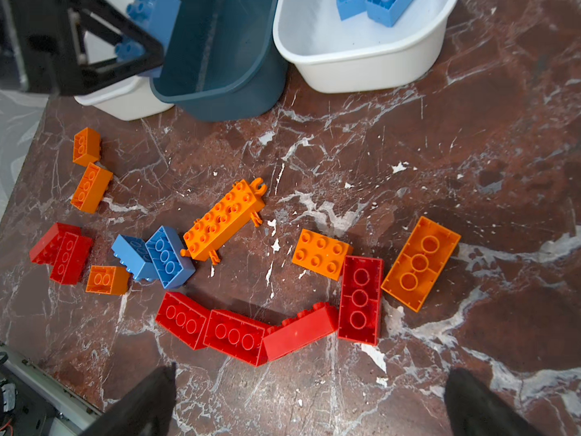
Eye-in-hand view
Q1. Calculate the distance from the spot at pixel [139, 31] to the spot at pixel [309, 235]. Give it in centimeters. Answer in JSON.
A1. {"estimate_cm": 19.8}

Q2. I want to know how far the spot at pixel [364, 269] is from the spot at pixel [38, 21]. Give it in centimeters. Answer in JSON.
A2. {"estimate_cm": 24.8}

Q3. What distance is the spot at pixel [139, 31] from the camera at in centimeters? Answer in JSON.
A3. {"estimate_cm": 21.4}

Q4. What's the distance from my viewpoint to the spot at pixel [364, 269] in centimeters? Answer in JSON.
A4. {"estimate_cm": 22.6}

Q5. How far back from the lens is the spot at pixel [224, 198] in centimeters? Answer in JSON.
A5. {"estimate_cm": 31.3}

